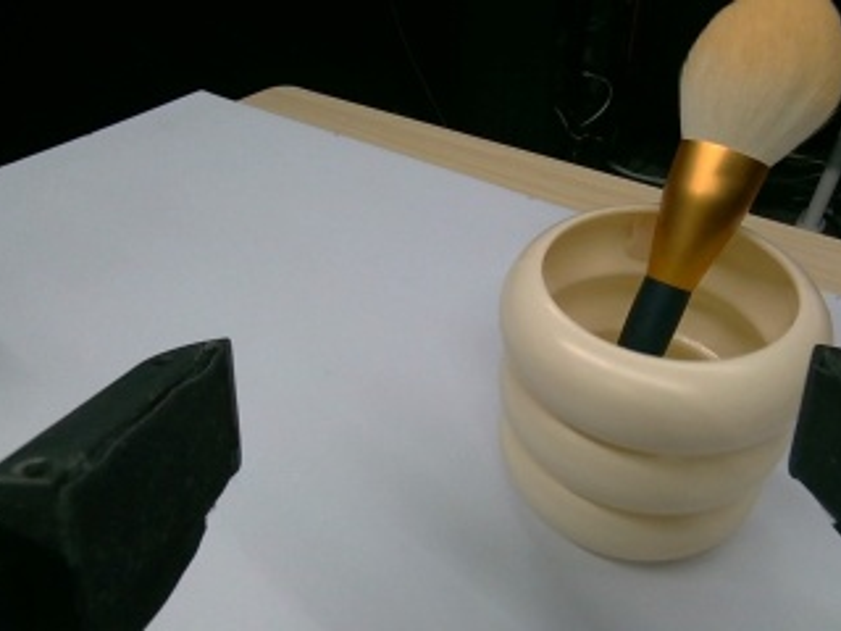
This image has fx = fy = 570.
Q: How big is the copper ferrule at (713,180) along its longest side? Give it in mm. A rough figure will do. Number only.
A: 46
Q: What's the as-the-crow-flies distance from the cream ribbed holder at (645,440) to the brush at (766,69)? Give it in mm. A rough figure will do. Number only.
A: 114
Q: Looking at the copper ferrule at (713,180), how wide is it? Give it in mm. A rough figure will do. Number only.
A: 24
